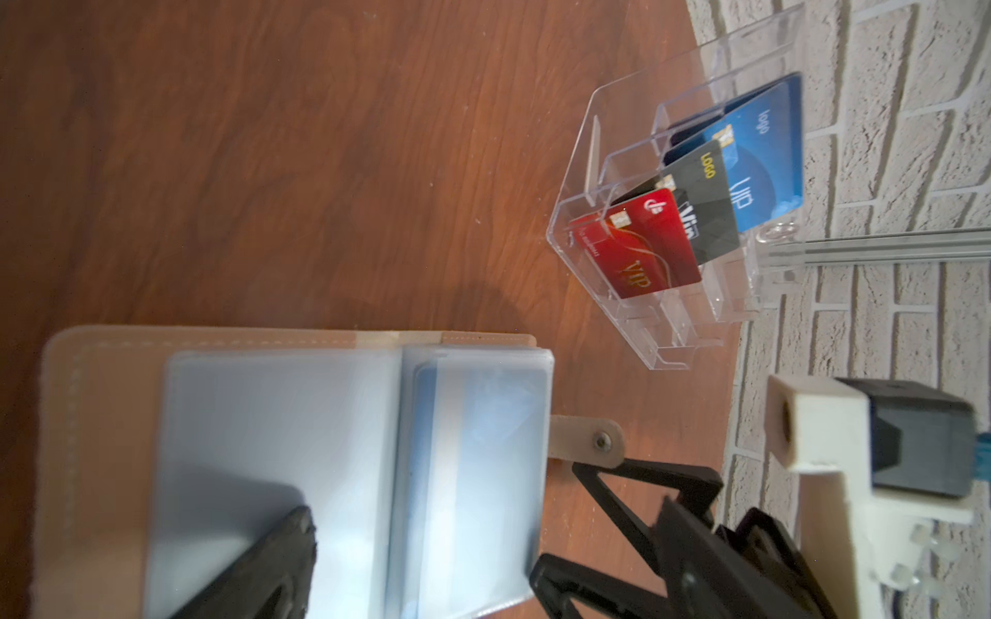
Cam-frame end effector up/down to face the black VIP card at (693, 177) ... Up
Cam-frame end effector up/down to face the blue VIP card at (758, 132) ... Up
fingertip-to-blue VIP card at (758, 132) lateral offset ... 13.3 cm to the right
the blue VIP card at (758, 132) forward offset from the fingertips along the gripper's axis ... 12.8 cm
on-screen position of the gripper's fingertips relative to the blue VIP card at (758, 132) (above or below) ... Below
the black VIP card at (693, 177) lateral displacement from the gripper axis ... 10.7 cm to the right
